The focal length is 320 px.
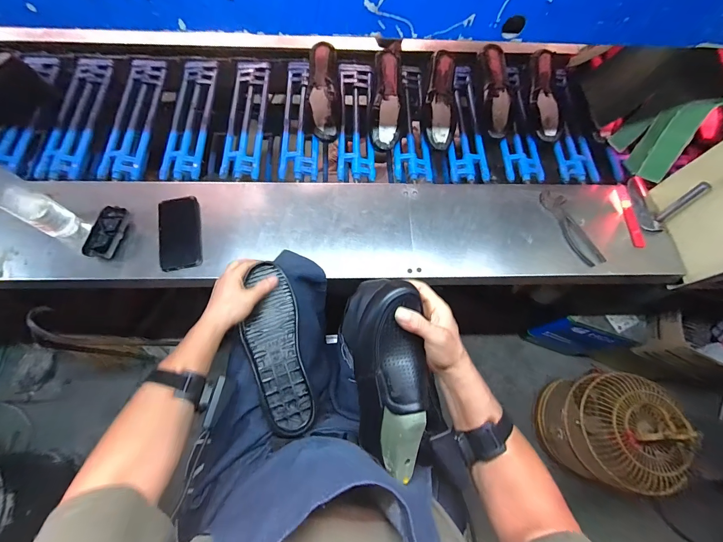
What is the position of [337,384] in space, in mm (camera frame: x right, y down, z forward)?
(-47, 221, 630)

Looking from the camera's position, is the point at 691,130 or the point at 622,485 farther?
the point at 622,485

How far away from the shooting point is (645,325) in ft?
3.58

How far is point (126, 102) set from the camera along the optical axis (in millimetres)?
864

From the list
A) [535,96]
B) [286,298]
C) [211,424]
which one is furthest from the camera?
[535,96]

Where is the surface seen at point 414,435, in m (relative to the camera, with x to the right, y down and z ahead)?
(0.067, 0.206, 0.405)

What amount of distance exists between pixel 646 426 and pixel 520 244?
807mm

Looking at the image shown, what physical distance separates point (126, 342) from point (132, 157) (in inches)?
22.54

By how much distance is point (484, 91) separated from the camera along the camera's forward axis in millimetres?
851

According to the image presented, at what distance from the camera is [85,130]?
2.707 ft

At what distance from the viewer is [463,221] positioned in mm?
746

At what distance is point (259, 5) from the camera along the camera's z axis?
15.23 inches

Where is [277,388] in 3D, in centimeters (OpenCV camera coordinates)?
(-13.4, 18.6, 51.4)

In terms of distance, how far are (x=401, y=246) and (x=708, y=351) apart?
4.645 feet

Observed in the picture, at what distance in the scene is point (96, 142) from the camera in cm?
81.4

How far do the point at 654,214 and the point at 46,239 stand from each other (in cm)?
134.2

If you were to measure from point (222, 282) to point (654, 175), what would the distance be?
0.95 metres

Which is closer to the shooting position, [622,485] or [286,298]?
[286,298]

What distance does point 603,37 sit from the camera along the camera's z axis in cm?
43.8

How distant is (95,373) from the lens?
1371 mm

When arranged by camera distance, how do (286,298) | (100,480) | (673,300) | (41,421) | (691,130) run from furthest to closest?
(41,421), (673,300), (691,130), (286,298), (100,480)

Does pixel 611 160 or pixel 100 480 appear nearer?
pixel 100 480

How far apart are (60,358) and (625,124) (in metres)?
2.08
